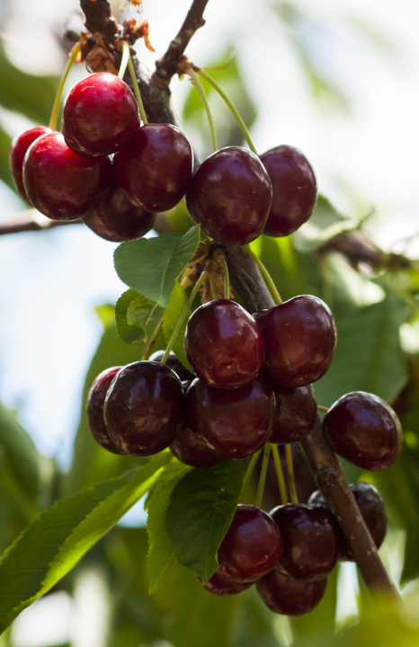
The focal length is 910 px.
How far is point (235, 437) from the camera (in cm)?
22.1
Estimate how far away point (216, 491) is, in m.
0.243
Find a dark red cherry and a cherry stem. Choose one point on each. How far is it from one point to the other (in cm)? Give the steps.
Dark red cherry: pixel (230, 196), depth ~ 22.2 cm
Cherry stem: pixel (183, 316), depth ~ 24.2 cm
Gap in the image plane ~ 3.2 cm
Depth gap = 24.2 - 22.2 = 2.0 cm
Total distance = sqrt(gap in the image plane**2 + depth gap**2) = sqrt(3.2**2 + 2.0**2) = 3.8 cm
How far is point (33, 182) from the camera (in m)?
0.238
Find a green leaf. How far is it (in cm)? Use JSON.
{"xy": [203, 514], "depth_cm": 24.1}
